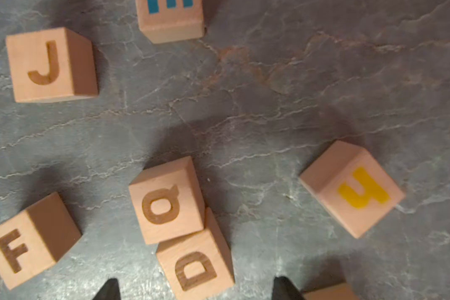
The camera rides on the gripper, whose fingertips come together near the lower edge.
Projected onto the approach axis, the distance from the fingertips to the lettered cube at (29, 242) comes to 39 mm.
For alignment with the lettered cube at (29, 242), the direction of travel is left.
